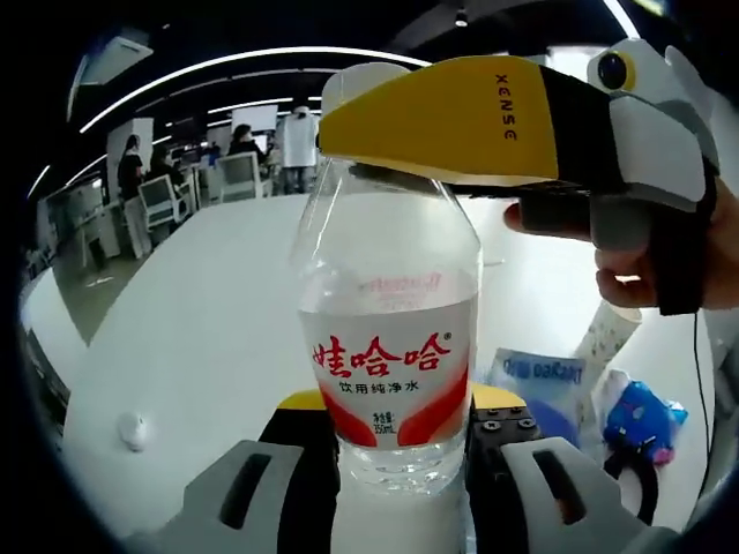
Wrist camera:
Q: Find the distance between the white table @ (196, 335) and the spot at (228, 344). Tell me briefly.
A: Approximately 5.1 centimetres.
Q: Find the distance between the spot at (232, 253) and the spot at (502, 236). Tell me briefly.
A: Approximately 61.2 centimetres.
Q: Find the distance between the spot at (491, 283) and the spot at (561, 267). Tell me briefly.
A: Approximately 25.3 centimetres.
Q: Find the distance between the spot at (378, 306) and the spot at (489, 401). Tell me briefly.
A: Approximately 6.6 centimetres.
